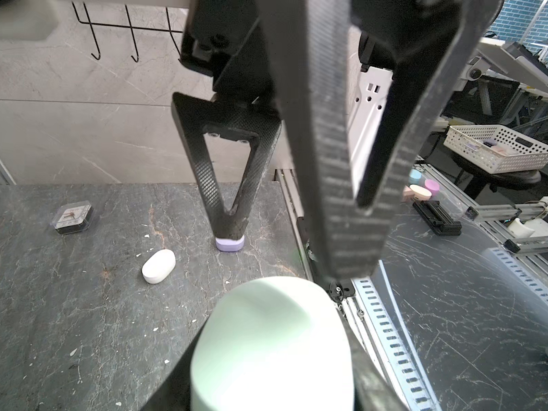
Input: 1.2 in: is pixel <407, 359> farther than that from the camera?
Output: Yes
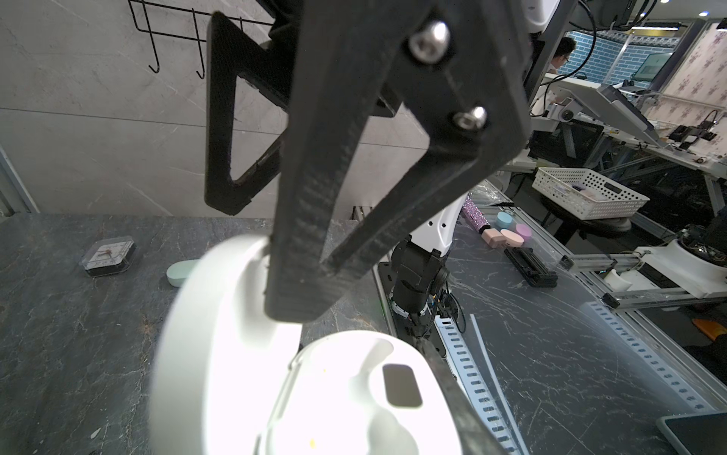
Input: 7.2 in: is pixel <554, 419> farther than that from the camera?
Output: Yes
